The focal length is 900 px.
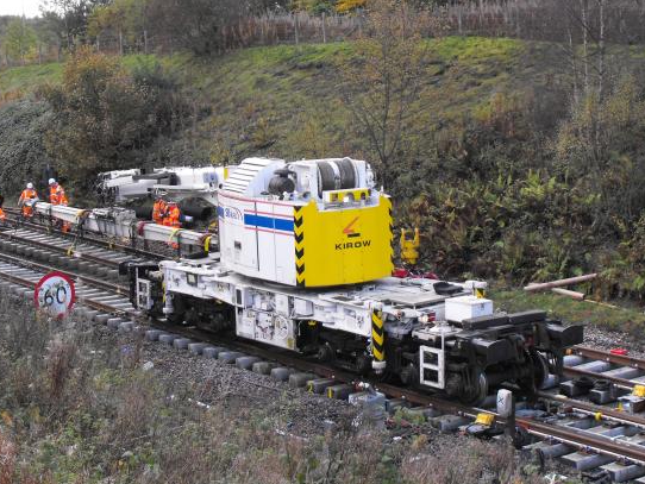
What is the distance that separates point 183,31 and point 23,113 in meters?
8.32

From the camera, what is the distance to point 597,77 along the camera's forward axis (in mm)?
21192

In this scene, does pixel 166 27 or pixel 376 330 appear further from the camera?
pixel 166 27

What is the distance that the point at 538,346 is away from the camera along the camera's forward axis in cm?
1151

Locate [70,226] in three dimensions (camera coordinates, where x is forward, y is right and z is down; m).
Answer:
(25.08, -7.03, -0.43)

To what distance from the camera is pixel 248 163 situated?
45.0 ft

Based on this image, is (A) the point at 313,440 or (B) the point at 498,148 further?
(B) the point at 498,148

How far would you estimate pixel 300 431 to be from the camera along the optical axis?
1046 centimetres

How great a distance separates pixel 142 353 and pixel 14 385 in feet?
14.4

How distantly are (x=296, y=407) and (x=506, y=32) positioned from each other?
21867 millimetres

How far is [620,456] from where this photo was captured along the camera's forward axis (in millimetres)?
9533

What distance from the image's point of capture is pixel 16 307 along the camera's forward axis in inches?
581

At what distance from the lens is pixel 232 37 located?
130 ft

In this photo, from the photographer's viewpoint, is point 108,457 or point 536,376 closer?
point 108,457

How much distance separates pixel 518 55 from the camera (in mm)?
27499

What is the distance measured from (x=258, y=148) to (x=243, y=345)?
1565 cm

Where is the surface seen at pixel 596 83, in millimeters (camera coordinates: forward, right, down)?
(21385, 6505, -3755)

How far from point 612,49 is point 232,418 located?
17.5 meters

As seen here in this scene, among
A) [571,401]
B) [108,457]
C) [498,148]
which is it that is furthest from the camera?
[498,148]

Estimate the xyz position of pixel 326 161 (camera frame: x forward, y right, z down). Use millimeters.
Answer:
(12832, 59, -1154)

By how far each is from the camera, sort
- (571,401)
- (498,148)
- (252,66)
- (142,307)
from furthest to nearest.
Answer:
(252,66) > (498,148) > (142,307) > (571,401)

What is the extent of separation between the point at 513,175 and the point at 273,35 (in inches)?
799

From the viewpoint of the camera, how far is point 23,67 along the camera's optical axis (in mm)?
53299
